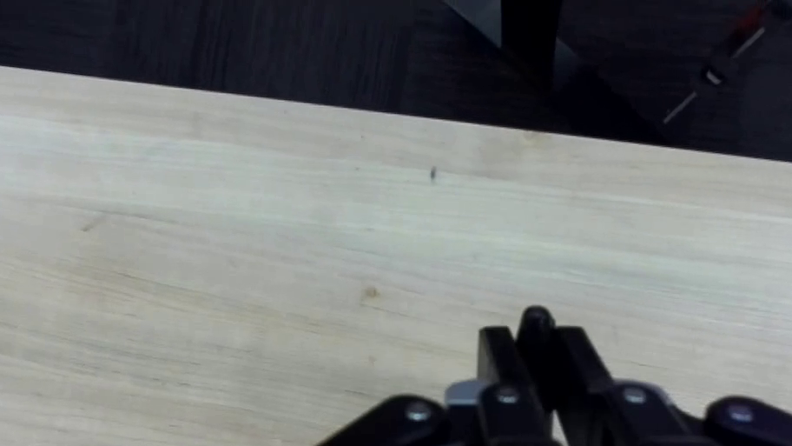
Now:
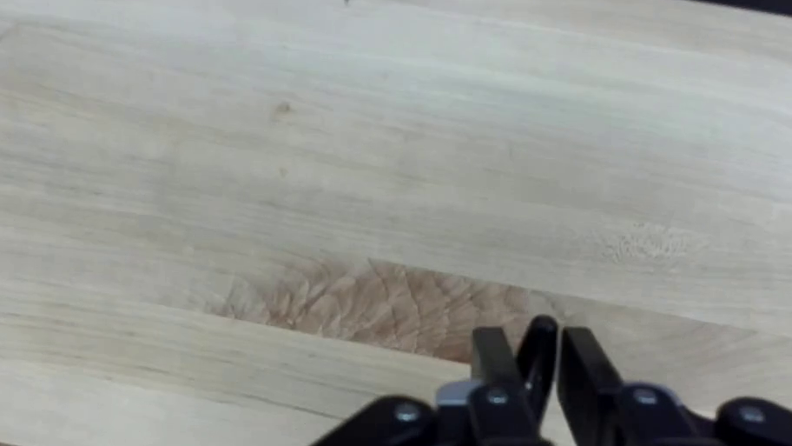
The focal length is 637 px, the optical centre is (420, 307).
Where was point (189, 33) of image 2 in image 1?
[274, 219]
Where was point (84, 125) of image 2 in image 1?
[170, 315]
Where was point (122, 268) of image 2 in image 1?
out of view
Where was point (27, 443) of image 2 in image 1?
out of view
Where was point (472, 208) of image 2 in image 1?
hidden
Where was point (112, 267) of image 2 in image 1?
out of view
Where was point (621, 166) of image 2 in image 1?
[740, 348]
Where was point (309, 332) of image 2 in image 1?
out of view
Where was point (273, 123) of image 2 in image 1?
[361, 309]
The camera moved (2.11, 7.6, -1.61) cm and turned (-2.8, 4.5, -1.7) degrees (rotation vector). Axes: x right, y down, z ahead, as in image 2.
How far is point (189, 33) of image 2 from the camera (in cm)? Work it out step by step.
Match in image 1: (274, 219)
Lens distortion: small
With the camera's turn undone = (274, 219) rotated by (2.8, -4.5, 1.7) degrees = (222, 180)
Shift in y = 180 - 33 = 147 px
Pixels from centre = 180 - 307 = -127 px
Depth = (focal length × move down - pixels from centre × move ahead) / shift = (637 × 7.6 - (-127) × (-1.61)) / 147 = (4841.2 - 204.47) / 147 = 4636.73 / 147 = 31.5 cm
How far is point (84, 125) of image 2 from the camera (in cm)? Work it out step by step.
Match in image 1: (170, 315)
Lens distortion: small
With the camera's turn undone = (170, 315) rotated by (2.8, -4.5, 1.7) degrees = (110, 275)
Shift in y = 275 - 125 = 150 px
Pixels from centre = 275 - 307 = -32 px
Depth = (focal length × move down - pixels from centre × move ahead) / shift = (637 × 7.6 - (-32) × (-1.61)) / 150 = (4841.2 - 51.52) / 150 = 4789.68 / 150 = 31.9 cm
